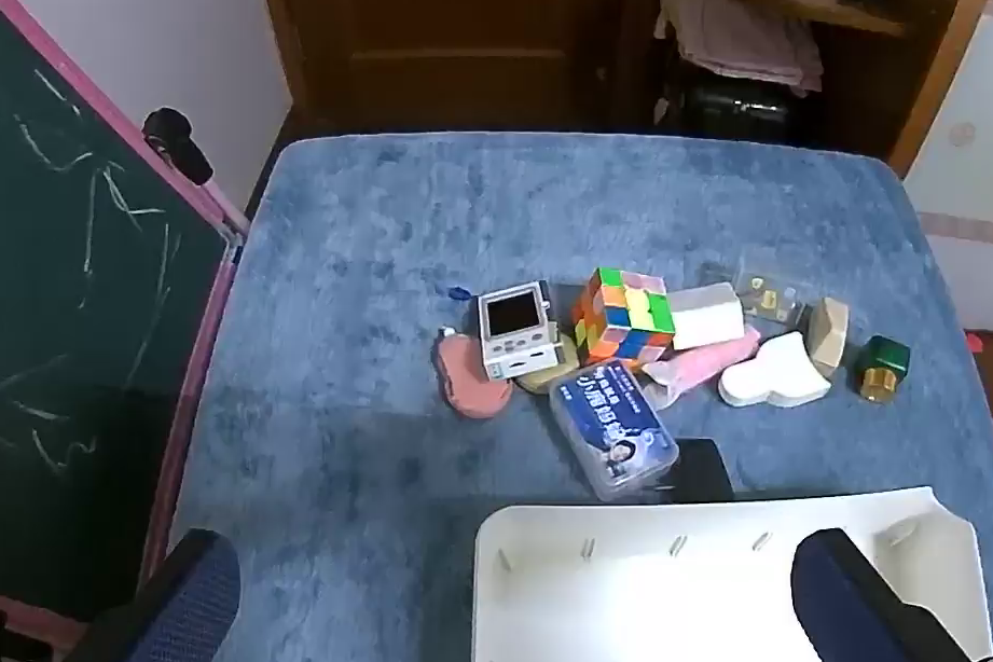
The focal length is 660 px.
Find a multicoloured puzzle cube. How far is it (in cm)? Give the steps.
Pixel: (623, 318)
Opposite edges: (621, 361), (627, 272)
Size in pixels = √((627 − 621)² + (361 − 272)²) = 89 px
Physical size ≈ 6.2 cm
Distance from the camera = focal length × physical size / size in pixels = 660 × 6.2 / 89 = 46.0 cm
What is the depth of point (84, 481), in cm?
48.9
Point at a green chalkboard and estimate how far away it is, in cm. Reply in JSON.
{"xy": [12, 371], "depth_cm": 43.3}
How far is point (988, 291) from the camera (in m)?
1.117
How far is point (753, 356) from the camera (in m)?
0.474
